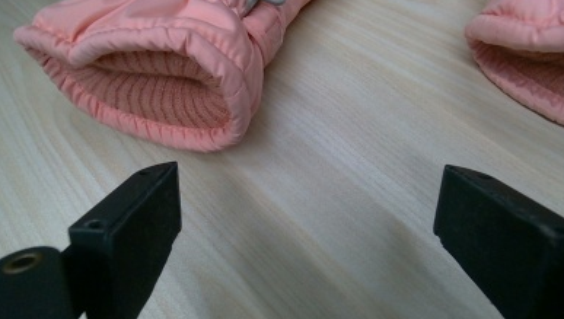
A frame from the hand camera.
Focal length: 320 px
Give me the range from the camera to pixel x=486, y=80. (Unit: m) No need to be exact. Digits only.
0.14
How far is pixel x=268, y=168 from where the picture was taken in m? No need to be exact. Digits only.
0.13
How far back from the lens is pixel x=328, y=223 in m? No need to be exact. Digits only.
0.12
